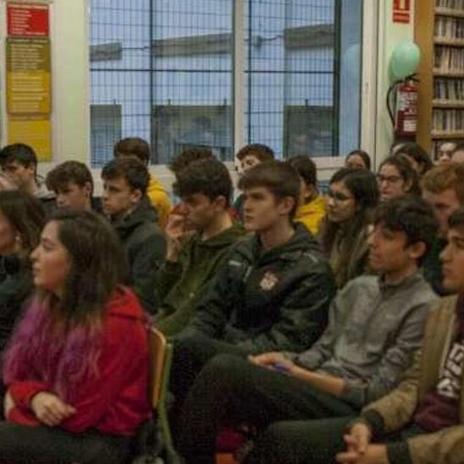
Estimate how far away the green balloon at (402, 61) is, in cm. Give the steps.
Edges: (403, 41), (403, 80)
Actual span ≈ 25.9 cm
Span in pixels = 80 − 41 = 39 px
Focal length ≈ 1000 px
Depth = focal length × actual span / span in pixels = 1000 × 25.9 / 39 = 664.1 cm
